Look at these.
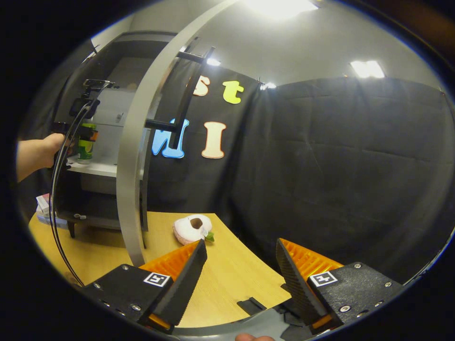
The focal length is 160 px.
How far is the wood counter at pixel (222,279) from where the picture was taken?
36.1 cm
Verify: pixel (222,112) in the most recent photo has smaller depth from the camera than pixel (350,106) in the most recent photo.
no
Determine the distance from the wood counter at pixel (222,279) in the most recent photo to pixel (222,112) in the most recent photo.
107.7 cm
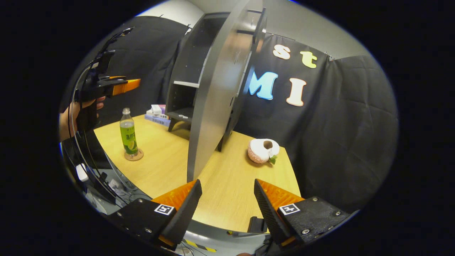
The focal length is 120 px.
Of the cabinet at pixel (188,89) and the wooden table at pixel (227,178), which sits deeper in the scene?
the cabinet
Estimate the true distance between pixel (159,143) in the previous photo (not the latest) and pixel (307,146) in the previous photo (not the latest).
83.8 cm
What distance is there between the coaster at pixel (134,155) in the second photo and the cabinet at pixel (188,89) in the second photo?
50.7 cm
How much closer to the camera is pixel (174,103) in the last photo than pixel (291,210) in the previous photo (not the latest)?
17.5 cm
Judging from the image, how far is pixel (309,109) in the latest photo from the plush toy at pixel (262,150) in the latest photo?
66.7 cm
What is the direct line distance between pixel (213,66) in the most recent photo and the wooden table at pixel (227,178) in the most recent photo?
40.4 cm
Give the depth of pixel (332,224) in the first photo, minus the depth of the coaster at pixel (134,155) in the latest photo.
22.0 cm
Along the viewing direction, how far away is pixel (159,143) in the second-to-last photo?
82.1 cm
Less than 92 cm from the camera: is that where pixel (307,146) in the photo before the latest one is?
yes
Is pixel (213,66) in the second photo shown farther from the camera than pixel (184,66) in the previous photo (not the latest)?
no
